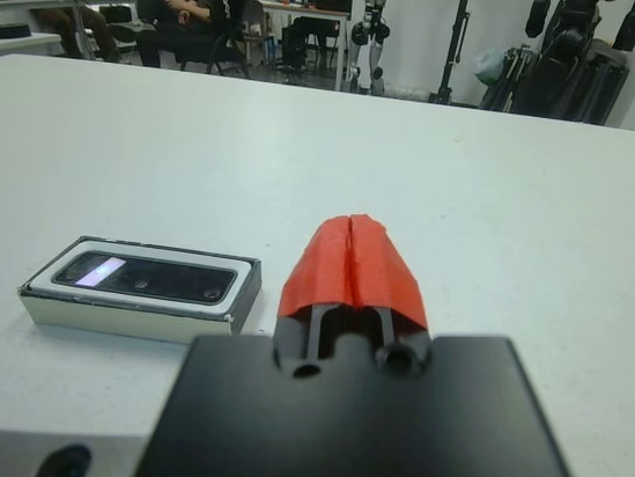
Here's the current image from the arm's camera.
[INFO] the surface at x=452, y=291 → the surface at x=153, y=149 length: 0.32 m
[INFO] the surface at x=98, y=37 distance from the surface at x=613, y=193: 3.62 m
[INFO] greater camera distance (the surface at x=265, y=45, the surface at x=465, y=73): the surface at x=265, y=45
[INFO] 3D dist the surface at x=265, y=45 to the surface at x=465, y=73: 1.89 m
[INFO] the surface at x=568, y=42/the surface at x=452, y=291 farther from lens: the surface at x=568, y=42
